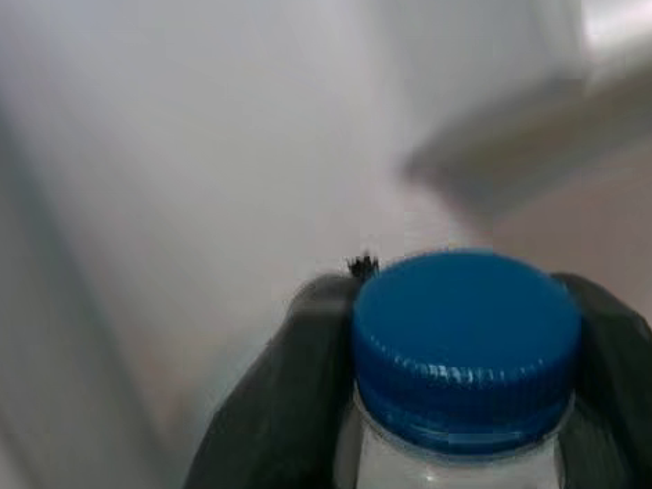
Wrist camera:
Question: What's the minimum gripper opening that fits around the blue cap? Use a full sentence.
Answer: The physical width of the blue cap comes out to 0.027 m.

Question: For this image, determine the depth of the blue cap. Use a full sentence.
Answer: The camera sees the blue cap at a depth of 0.069 m.

